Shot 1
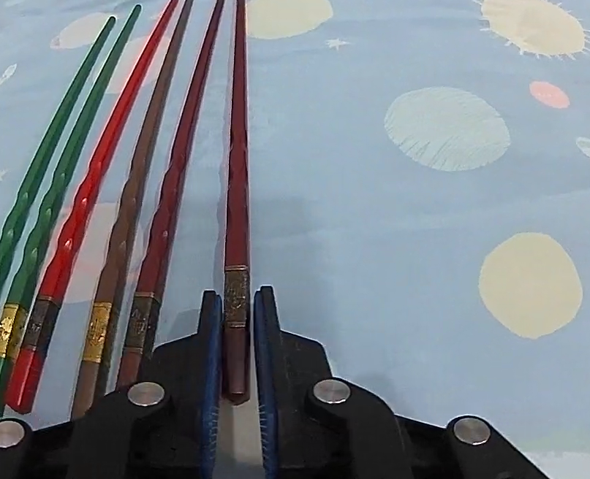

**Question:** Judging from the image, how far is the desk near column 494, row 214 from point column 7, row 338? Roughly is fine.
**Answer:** They're about 167 millimeters apart.

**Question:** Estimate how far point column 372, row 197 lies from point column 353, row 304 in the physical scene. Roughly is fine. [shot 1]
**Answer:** They're about 39 millimeters apart.

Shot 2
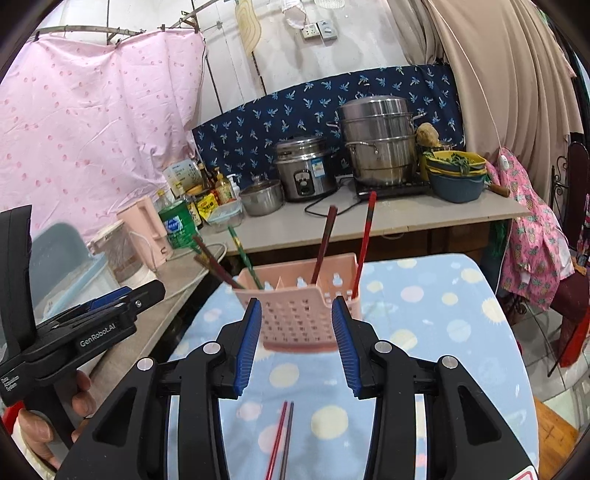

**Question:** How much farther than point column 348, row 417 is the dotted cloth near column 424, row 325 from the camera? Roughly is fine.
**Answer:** Depth difference is 90 millimeters.

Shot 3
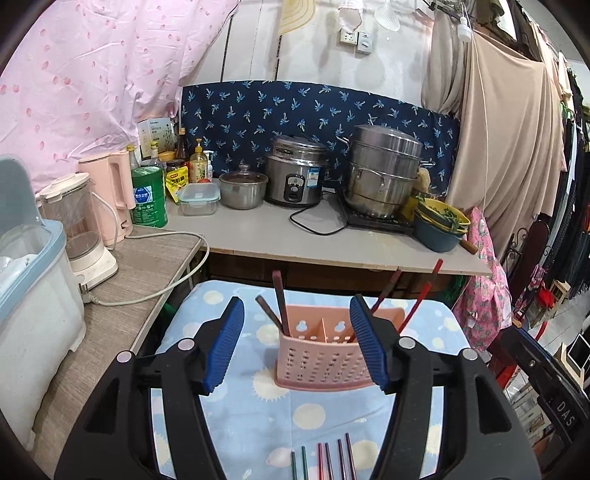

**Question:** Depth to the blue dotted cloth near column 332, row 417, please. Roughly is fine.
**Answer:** It's roughly 271 millimeters from the lens.

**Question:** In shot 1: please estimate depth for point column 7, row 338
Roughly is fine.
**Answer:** It's about 126 millimeters away.

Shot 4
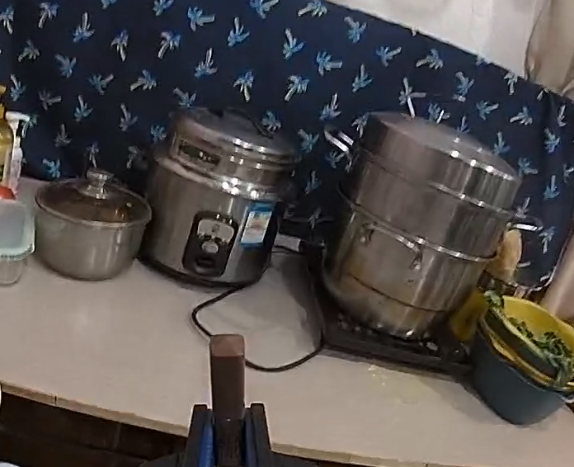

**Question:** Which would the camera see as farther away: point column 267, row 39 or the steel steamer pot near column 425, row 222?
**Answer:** Point column 267, row 39.

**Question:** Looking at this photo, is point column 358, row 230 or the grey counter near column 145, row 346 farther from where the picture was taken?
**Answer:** Point column 358, row 230 lies farther out.

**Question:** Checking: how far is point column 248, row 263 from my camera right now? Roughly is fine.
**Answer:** Approximately 844 millimeters.

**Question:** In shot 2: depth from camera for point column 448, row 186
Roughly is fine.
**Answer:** About 606 millimeters from the camera.

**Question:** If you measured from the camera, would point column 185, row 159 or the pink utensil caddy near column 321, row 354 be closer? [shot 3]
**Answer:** The pink utensil caddy near column 321, row 354, by the look of it.

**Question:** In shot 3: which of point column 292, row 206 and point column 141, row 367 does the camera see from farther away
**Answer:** That would be point column 292, row 206.

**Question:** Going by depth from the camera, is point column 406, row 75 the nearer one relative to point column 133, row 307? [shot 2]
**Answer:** No

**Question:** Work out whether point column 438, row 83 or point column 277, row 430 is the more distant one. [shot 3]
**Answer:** It would be point column 438, row 83.

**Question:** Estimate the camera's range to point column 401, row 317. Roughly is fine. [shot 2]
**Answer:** Maybe 368 millimeters.

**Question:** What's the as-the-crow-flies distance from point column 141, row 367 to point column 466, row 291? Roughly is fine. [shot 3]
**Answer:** Somewhere around 1107 millimeters.

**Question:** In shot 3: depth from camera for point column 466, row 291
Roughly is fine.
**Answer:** I'd say 782 millimeters.

